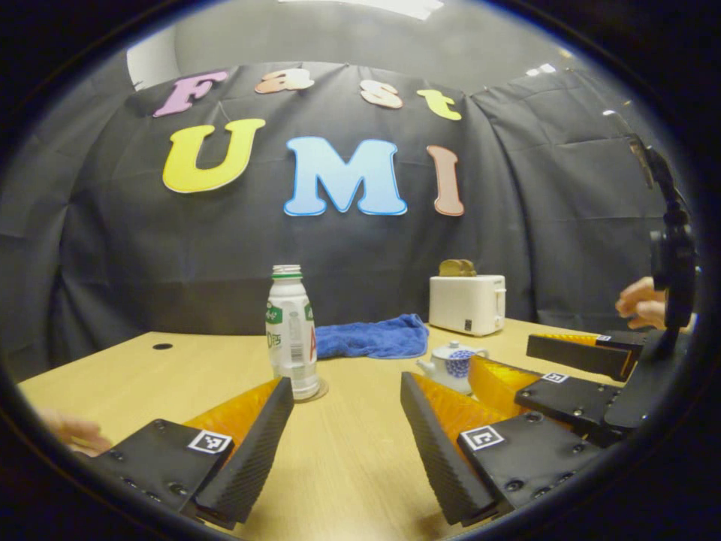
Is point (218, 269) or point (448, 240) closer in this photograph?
point (218, 269)

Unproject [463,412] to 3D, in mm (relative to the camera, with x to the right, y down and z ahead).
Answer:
(51, 76, 90)

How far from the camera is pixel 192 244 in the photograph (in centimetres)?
58.6

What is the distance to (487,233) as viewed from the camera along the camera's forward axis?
88.1 cm

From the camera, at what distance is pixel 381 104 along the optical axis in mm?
818

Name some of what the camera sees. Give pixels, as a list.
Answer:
- square black-and-white marker [209,442]

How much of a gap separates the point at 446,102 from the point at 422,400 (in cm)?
143.4

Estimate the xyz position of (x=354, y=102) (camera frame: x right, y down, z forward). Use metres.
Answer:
(-0.007, -0.789, 0.775)

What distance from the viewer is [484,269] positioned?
871 millimetres

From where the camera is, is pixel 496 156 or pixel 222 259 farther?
pixel 496 156

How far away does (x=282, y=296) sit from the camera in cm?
29.0

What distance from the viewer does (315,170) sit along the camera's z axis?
0.710 meters

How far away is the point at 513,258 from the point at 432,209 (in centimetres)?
41.0

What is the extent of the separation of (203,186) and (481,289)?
868 mm

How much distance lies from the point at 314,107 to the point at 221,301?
851mm

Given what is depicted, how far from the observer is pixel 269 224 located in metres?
0.663

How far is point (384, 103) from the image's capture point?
82.2 cm

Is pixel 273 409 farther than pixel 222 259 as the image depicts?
No
